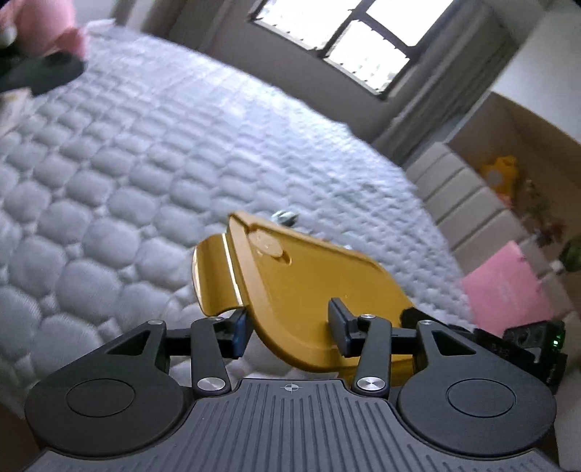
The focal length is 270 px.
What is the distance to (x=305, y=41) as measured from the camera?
1750mm

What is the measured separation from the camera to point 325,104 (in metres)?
2.03

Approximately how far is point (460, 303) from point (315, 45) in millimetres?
2075

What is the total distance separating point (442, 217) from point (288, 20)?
6.006 feet

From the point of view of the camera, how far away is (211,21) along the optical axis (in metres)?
1.46

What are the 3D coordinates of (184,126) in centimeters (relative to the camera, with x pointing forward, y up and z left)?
(52.5, 24.4, 23.0)

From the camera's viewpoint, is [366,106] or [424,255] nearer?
[424,255]

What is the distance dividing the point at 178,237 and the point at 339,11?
7.386ft

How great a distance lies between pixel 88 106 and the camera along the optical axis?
0.39m

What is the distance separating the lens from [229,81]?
3.084 feet

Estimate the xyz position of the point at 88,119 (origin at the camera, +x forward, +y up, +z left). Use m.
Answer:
(0.365, 0.223, 0.376)

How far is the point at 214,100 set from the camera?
720 mm

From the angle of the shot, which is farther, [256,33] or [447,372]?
[256,33]

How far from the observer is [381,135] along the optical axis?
82.84 inches

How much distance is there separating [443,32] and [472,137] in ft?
3.65

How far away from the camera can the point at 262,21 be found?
162.2 centimetres

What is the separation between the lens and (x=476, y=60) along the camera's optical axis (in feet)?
4.99

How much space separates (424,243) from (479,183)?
1.920 feet

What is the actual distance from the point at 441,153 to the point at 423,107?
2.629 ft

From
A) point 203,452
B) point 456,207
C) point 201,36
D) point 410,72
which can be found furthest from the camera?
point 410,72

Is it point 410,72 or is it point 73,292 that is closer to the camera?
point 73,292

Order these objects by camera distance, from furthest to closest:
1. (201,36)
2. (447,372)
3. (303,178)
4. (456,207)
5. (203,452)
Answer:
1. (201,36)
2. (456,207)
3. (303,178)
4. (447,372)
5. (203,452)

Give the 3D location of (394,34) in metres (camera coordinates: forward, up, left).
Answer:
(1.665, 1.705, -0.869)
